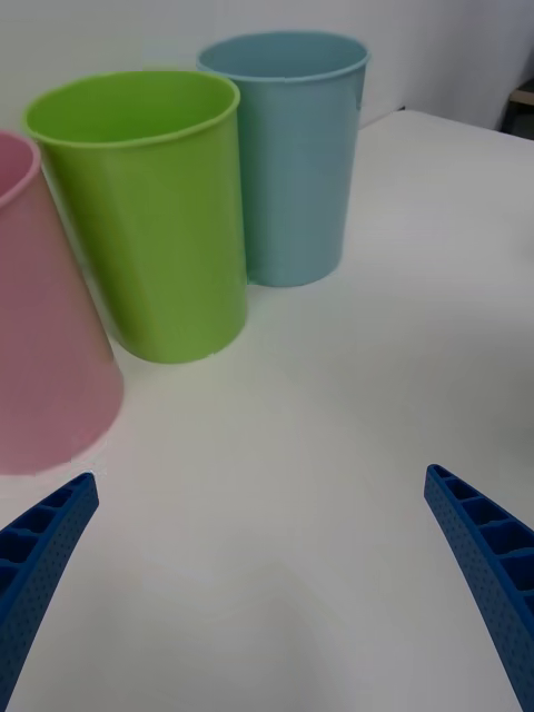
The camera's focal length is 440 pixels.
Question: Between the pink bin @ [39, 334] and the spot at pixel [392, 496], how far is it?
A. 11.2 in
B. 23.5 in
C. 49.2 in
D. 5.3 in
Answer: A

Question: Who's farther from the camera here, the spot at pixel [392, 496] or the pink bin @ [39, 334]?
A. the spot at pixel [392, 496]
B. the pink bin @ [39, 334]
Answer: A

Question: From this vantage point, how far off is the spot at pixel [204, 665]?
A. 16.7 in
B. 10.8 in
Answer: B

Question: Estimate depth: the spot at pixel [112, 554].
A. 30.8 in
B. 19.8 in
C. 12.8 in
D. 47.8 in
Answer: C

